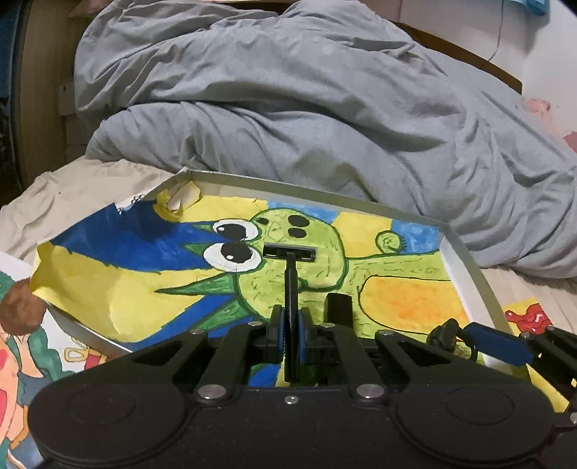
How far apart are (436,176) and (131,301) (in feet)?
1.15

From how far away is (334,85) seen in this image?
31.1 cm

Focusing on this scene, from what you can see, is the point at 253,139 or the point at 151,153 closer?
the point at 253,139

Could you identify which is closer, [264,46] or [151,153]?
[264,46]

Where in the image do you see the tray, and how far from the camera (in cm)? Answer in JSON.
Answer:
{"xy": [465, 253], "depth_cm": 25.8}

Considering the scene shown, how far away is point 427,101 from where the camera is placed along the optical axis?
0.33 m

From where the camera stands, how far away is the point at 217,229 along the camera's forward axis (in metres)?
0.28

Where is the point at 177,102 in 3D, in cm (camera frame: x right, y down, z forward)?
(-19.5, -24.8, 37.9)

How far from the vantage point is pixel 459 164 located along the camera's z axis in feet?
0.96

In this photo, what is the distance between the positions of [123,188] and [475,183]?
48.5cm

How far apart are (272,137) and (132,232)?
0.699 ft

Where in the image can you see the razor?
[290, 253]

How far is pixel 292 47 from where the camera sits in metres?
0.32

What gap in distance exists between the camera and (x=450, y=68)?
18.90 inches

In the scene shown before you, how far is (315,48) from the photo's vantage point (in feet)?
1.05

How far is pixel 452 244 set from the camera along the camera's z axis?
28.4cm

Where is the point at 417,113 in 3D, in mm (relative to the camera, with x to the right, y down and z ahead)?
(181, -196, 327)

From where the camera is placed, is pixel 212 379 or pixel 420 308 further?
pixel 420 308

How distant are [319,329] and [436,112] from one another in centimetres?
39.0
